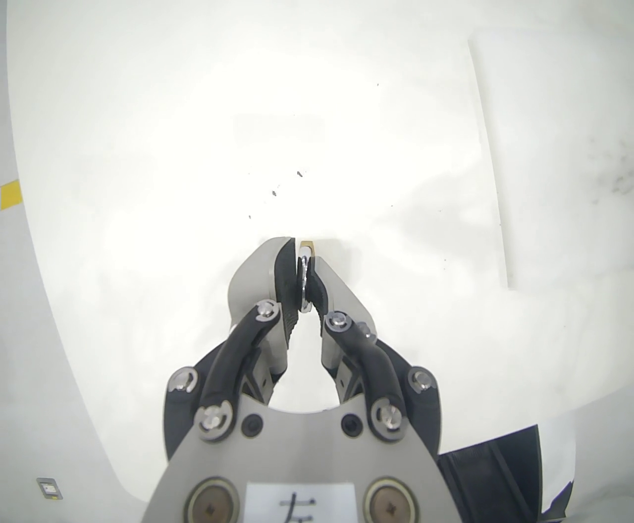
Q1. distance camera the spot at 303,405
(Unit: centimetres) Just the number.
A1. 19.6

Q2. distance camera the spot at 215,21
(Unit: centimetres) Just the number.
A2. 16.8

Q3. distance camera the spot at 105,262
(Unit: centimetres) Just the number.
A3. 18.5

Q4. distance camera the spot at 524,232
(Unit: centimetres) Just the number.
A4. 18.0

Q5. distance camera the spot at 432,205
(Unit: centimetres) Just the number.
A5. 18.1

Q6. distance camera the spot at 474,372
(Unit: centimetres) Just the number.
A6. 19.3

